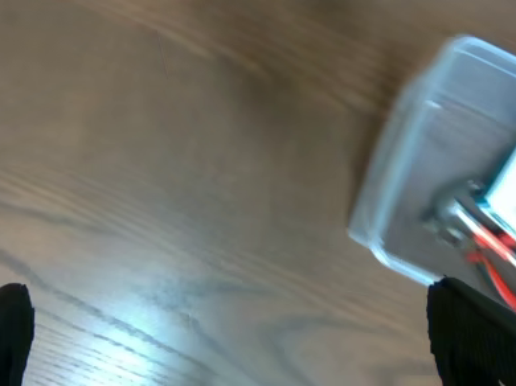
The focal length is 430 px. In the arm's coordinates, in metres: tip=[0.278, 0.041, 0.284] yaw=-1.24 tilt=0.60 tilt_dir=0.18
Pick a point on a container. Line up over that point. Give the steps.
Container: at (482, 93)
Going straight down, the gripper lands at: (210, 230)
Offset right in the picture ≈ 0.261 m
Offset up in the picture ≈ 0.132 m
Picture right, in the arm's axes = (cos(yaw), sin(yaw)) = (cos(-1.24), sin(-1.24)) = (0.325, -0.946)
Picture up, in the arm's axes = (-sin(yaw), cos(yaw)) = (0.946, 0.325)
Move = offset right × picture right + offset up × picture up = 0.261 × (0.325, -0.946) + 0.132 × (0.946, 0.325) = (0.210, -0.204) m
Goal = tip + move = (0.278, 0.041) + (0.210, -0.204) = (0.488, -0.163) m
Length of the move = √(0.210² + (-0.204)²) = 0.293 m
Lined up before moving (within 0.02 m)? 0.293 ≥ 0.02, so no
